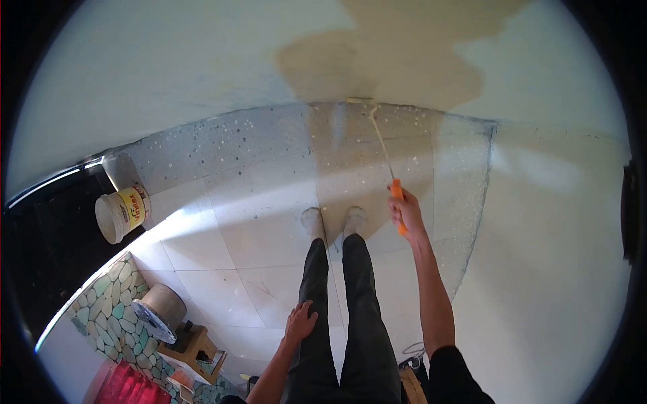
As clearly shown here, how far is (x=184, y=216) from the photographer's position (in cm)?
111.3

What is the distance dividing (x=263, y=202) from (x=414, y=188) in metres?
0.774

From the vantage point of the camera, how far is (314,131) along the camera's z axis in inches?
35.02

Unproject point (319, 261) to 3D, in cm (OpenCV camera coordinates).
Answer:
(0.2, 21.3, 89.0)

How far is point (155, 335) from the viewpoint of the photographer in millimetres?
1149

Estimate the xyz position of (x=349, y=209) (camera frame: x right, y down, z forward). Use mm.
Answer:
(150, -19, 1016)

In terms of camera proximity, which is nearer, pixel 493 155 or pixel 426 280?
pixel 426 280

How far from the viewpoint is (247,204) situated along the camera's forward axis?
3.448ft

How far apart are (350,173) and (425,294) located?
0.681 m

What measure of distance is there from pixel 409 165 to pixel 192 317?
202.8 cm

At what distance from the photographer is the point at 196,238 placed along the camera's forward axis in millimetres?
1158

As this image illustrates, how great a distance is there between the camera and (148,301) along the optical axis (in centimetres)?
107.1

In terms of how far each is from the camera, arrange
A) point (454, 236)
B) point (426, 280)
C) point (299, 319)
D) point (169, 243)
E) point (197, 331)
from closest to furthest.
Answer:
point (426, 280) → point (299, 319) → point (454, 236) → point (169, 243) → point (197, 331)

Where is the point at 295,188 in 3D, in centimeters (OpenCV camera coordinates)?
(-11.5, -11.7, 99.6)

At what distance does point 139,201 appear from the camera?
0.966 meters

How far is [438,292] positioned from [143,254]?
1.938 m

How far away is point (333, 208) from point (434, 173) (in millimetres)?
559

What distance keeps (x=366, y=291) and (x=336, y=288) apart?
0.730ft

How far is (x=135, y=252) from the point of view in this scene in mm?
1225

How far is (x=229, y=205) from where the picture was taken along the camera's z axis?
105.7 cm

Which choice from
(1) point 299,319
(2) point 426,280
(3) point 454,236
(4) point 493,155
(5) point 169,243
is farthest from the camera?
(5) point 169,243

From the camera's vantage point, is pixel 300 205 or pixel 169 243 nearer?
pixel 300 205

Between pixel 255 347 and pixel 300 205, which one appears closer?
pixel 300 205
